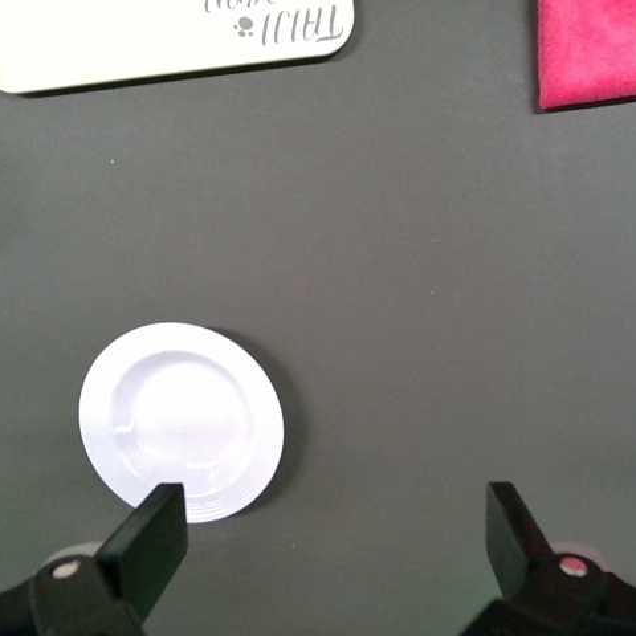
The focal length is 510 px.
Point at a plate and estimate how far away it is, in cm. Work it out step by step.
Position in the image: (178, 404)
Edge pixels: (80, 393), (281, 447)
Size in the image = sqrt((281 - 80)^2 + (447 - 393)^2) = 208 px
Real size ≈ 21.9 cm
Depth = focal length * real size / size in the image = 510 * 21.9 / 208 = 53.7 cm
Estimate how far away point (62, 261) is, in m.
0.547
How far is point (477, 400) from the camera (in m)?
0.540
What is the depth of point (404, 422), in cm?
54.9
